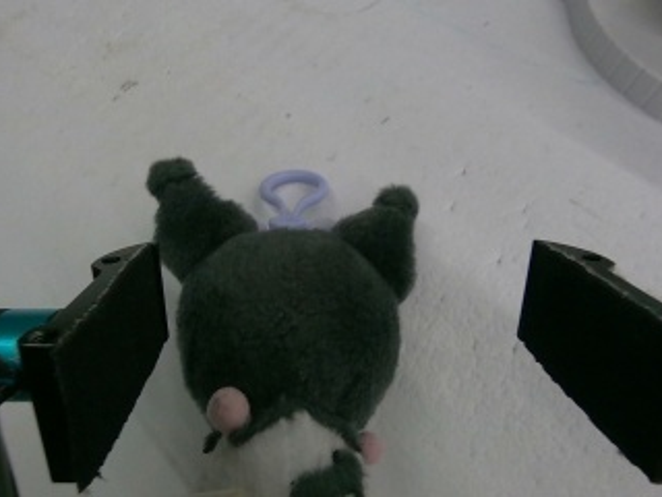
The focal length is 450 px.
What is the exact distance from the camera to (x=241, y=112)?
201mm

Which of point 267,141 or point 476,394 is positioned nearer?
point 476,394

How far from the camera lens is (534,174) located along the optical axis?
0.634 ft

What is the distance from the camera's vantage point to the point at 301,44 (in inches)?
8.90

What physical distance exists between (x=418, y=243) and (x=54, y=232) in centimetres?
14.2

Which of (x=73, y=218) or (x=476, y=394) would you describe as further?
(x=73, y=218)

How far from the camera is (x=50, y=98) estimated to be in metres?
0.205

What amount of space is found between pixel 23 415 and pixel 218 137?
0.414 ft

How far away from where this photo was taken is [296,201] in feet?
0.586

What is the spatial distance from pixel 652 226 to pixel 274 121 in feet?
0.518

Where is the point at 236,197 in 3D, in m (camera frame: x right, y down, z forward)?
(-0.038, -0.020, 0.178)

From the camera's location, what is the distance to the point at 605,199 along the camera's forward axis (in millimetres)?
188

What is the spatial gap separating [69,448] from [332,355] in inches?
2.26

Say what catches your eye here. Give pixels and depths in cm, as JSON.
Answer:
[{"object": "small dark grey plush toy", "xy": [286, 311], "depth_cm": 10.6}]

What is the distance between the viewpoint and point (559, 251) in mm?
94

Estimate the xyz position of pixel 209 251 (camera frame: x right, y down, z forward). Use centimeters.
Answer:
(-3.0, 0.1, 10.8)

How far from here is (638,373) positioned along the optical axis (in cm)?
7.6

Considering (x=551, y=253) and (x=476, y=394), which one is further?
(x=476, y=394)
